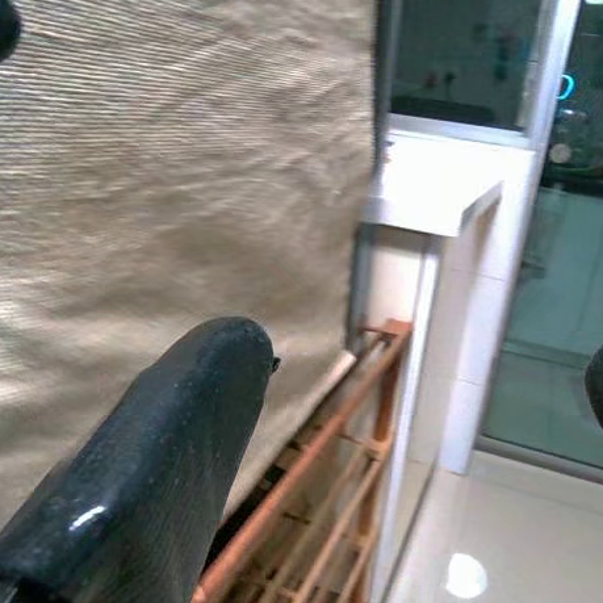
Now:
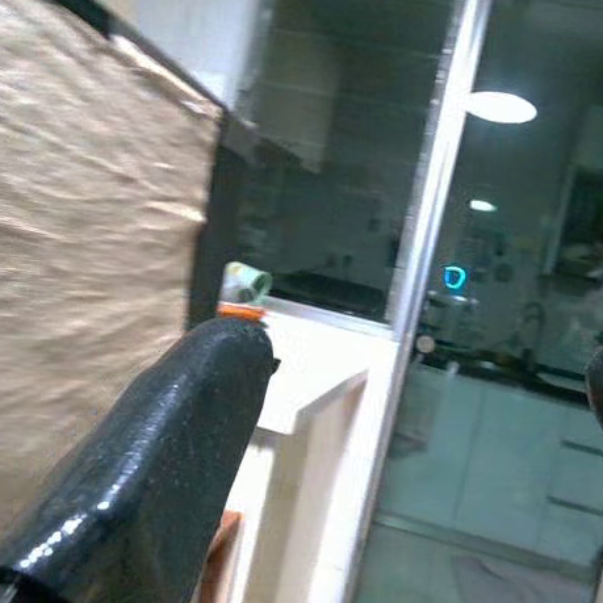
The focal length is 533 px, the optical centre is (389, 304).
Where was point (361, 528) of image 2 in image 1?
[495, 346]
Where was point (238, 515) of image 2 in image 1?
[409, 325]
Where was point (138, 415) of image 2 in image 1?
on the gripper
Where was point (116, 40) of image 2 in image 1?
out of view
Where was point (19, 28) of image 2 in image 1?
out of view
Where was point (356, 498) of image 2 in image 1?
[493, 317]
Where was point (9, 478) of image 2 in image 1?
[264, 258]
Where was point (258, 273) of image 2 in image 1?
hidden
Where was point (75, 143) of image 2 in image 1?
out of view
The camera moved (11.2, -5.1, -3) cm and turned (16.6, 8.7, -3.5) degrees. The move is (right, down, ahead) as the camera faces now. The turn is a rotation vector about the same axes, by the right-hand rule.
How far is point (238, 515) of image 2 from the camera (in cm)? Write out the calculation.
In image 1: (409, 325)
Lens distortion: small
Corrected for the turn = (409, 325) rotated by (-16.6, -8.7, 3.5) degrees = (320, 486)
Parallax in x = 320 - 238 = 82 px
Pixels from centre = 320 - 389 = -69 px
Depth = (focal length * move right - pixels from centre * move ahead) / parallax = (533 * 11.2 - (-69) * (-3)) / 82 = (5969.6 - 207) / 82 = 5762.6 / 82 = 70.3 cm
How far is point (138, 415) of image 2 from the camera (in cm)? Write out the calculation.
In image 1: it moves with the camera, so can't triangulate
Estimated depth ≈ 6.5 cm
